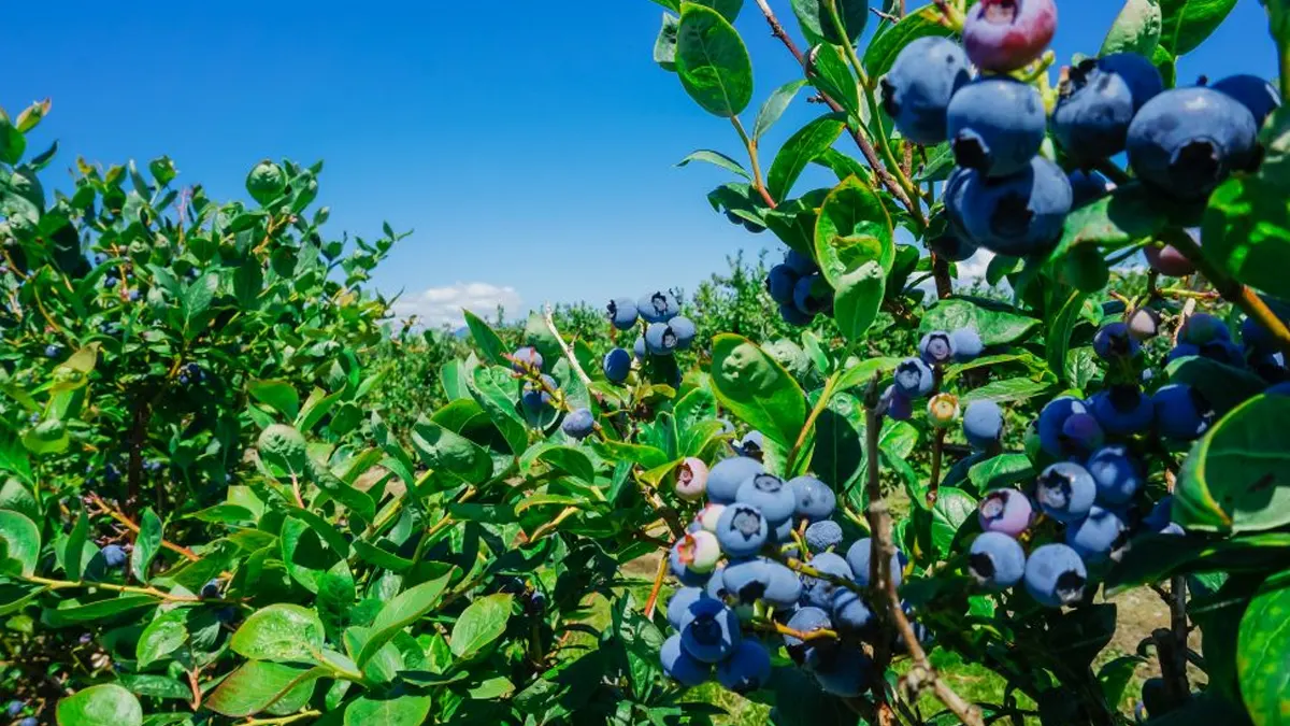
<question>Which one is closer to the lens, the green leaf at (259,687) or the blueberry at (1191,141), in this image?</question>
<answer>Should be the blueberry.</answer>
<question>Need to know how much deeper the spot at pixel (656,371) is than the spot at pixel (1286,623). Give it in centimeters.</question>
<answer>Estimated 18.7 centimetres.</answer>
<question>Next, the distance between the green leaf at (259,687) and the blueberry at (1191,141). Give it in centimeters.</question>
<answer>Somewhere around 26.7 centimetres.</answer>
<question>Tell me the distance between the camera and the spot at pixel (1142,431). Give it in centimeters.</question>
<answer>I'd estimate 19.5 centimetres.</answer>
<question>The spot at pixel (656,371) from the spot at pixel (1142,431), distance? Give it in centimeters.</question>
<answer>Roughly 17.9 centimetres in a straight line.</answer>
